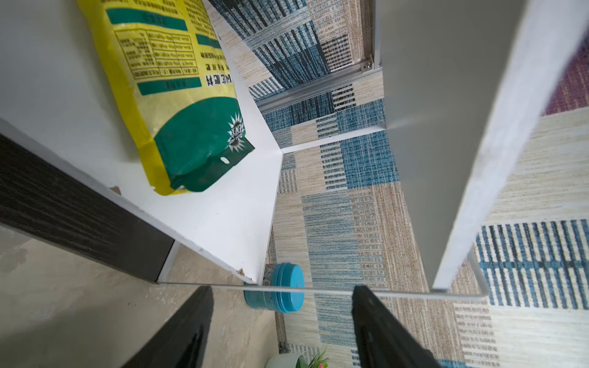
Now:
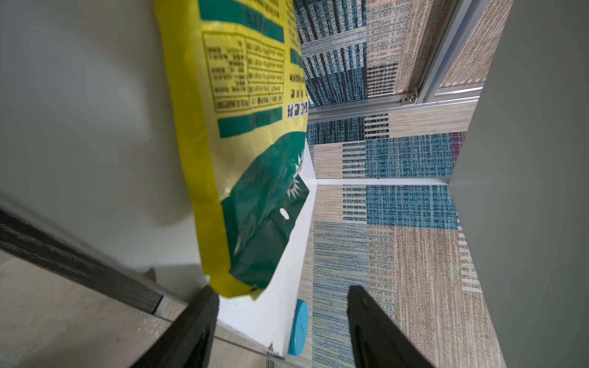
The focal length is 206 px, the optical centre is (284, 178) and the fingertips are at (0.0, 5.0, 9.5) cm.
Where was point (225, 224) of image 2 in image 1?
[159, 152]
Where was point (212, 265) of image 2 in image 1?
[156, 180]
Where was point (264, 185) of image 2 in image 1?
[192, 132]
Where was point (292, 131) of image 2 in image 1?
[217, 96]
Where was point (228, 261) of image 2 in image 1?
[166, 177]
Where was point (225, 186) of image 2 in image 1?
[153, 127]
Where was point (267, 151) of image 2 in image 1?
[189, 108]
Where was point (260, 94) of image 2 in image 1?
[171, 67]
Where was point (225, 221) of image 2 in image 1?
[159, 150]
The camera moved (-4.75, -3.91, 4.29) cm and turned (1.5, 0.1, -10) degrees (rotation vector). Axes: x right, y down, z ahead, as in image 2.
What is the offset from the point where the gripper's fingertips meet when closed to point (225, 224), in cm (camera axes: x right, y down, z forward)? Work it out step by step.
Match in image 1: (159, 152)
Lens distortion: small
Corrected for the turn = (159, 152) rotated by (-1.5, -0.1, 10) degrees = (165, 136)
Shift in y = 136 − 224 = -88 px
Pixels from centre = 136 − 178 = -42 px
Depth = (focal length × move down − pixels from centre × move ahead) / shift = (206 × (-3.91) − (-42) × 4.29) / (-88) = (-805.46 − (-180.18)) / (-88) = -625.28 / (-88) = 7.1 cm
Right of the camera = (x − centre x) × depth / focal length = (225 − 284) × 7.1 / 206 = -2.0 cm
Down from the camera = (y − centre y) × depth / focal length = (224 − 178) × 7.1 / 206 = 1.6 cm
From the fingertips = (right, down, depth) − fingertips = (-2.0, 1.6, 7.1) − (0.0, 5.0, 9.5) = (-2.0, -3.4, -2.4) cm
Would closing now pinch that exact spot? no
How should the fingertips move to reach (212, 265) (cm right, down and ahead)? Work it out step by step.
Match in image 1: (156, 180)
Lens distortion: small
Corrected for the turn = (156, 180) rotated by (-1.5, -0.1, 10) degrees = (157, 163)
Shift in y = 163 − 265 = -102 px
Pixels from centre = 163 − 178 = -15 px
Depth = (focal length × move down − pixels from centre × move ahead) / shift = (206 × (-3.91) − (-15) × 4.29) / (-102) = (-805.46 − (-64.35)) / (-102) = -741.11 / (-102) = 7.3 cm
Right of the camera ≈ -2.5 cm
Down from the camera ≈ 2.8 cm
From the fingertips = (right, down, depth) − fingertips = (-2.5, 2.8, 7.3) − (0.0, 5.0, 9.5) = (-2.5, -2.2, -2.2) cm
Would closing now pinch that exact spot? no
